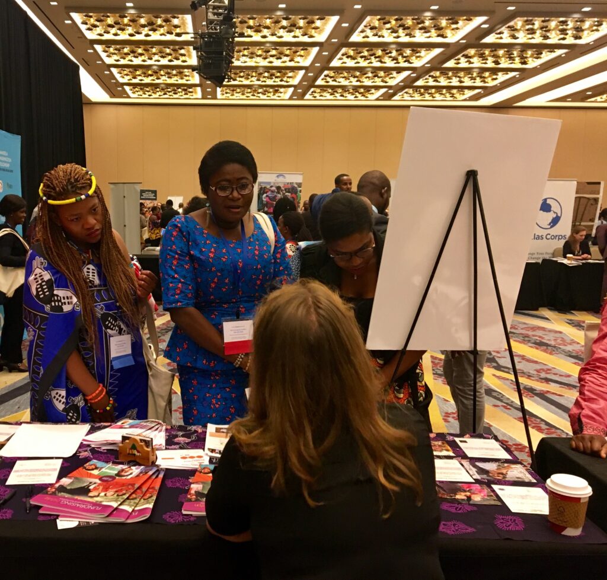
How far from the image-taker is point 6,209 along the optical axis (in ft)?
14.5

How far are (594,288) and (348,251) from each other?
771cm

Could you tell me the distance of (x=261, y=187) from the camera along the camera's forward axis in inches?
473

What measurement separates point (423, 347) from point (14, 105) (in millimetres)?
7573

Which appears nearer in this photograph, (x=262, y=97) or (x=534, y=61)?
(x=534, y=61)

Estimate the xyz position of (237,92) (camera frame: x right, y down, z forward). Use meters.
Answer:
(-1.51, -4.56, 12.16)

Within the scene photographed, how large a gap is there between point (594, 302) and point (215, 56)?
21.1ft

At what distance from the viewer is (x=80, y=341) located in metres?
1.67

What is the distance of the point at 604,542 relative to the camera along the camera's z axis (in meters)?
1.12

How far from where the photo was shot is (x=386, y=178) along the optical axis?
10.6 feet

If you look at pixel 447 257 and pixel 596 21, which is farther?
pixel 596 21

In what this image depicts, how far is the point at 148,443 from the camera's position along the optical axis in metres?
1.38

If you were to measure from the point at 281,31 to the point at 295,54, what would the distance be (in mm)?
991

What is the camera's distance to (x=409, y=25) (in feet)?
26.0

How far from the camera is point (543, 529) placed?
3.78 feet

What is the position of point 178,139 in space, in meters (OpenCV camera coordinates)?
(-3.20, -3.87, 13.51)

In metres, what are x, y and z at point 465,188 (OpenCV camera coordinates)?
(0.43, -0.27, 1.39)

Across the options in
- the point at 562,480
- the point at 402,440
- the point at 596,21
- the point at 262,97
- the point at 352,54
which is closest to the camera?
the point at 402,440

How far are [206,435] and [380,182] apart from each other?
2093 millimetres

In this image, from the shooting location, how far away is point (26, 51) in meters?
7.54

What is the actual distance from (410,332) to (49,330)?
3.55ft

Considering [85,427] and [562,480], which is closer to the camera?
[562,480]

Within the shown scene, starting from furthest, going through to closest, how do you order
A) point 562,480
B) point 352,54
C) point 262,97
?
point 262,97 → point 352,54 → point 562,480
